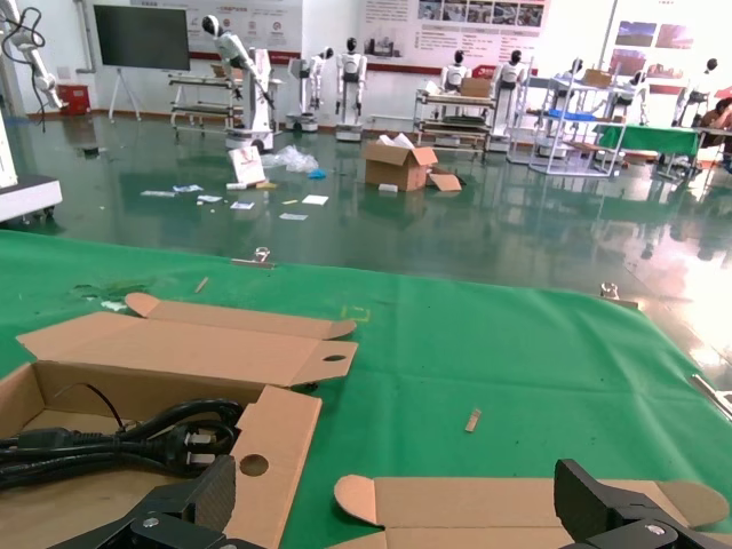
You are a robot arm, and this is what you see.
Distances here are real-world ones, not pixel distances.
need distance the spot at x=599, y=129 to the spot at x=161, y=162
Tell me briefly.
That's roughly 4.50 meters.
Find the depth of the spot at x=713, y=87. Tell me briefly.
Maybe 4.98 meters.
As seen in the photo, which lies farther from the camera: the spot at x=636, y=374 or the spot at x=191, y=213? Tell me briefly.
The spot at x=191, y=213.
